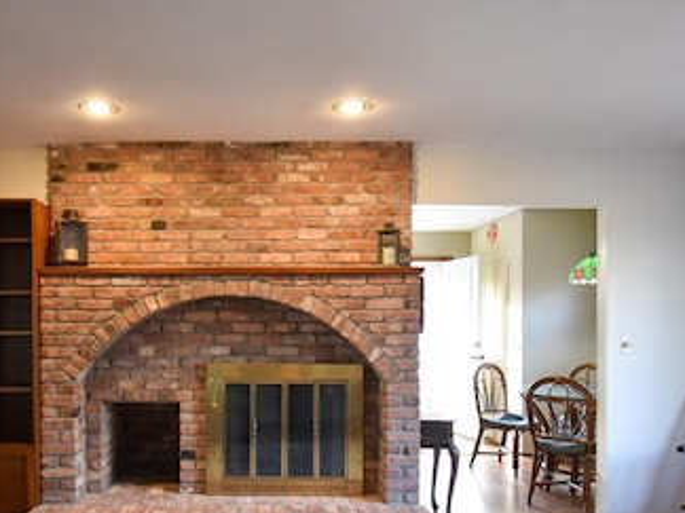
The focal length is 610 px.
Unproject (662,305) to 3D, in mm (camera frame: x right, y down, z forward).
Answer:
(1930, 329, 4102)

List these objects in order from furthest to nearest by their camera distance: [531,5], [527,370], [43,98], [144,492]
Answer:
[527,370]
[144,492]
[43,98]
[531,5]

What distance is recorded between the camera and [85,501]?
10.7 feet

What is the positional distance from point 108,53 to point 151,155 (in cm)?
128

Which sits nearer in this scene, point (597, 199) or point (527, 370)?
point (597, 199)

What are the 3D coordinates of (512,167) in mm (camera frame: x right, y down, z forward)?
(1004, -518, 4040)

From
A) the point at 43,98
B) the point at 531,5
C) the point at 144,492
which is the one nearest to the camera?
the point at 531,5

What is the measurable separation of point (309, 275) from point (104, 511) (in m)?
1.78

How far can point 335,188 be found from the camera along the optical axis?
3789mm

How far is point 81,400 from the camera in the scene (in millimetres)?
3387

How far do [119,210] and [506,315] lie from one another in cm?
411

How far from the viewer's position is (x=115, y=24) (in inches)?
85.3

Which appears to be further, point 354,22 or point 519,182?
point 519,182

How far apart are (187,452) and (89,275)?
124cm

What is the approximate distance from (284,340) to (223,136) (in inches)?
51.1

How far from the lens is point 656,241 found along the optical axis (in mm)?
4134

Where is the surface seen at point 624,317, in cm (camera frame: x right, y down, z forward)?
(170, 40, 406)

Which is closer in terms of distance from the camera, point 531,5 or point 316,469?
point 531,5

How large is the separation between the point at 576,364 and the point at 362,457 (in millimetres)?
3047

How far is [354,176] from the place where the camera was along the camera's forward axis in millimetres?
3812

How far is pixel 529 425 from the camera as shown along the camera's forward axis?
16.2 feet

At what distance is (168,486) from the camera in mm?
3627

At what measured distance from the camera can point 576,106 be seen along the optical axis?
3327 mm
